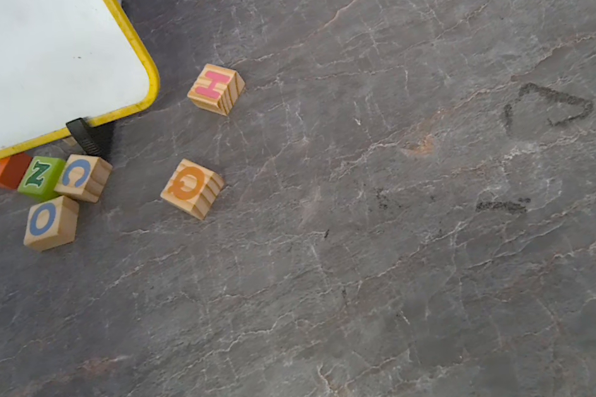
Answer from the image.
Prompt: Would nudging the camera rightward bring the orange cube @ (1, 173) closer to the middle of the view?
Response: no

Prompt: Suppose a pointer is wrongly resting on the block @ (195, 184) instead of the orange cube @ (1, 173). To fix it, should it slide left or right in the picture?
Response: left

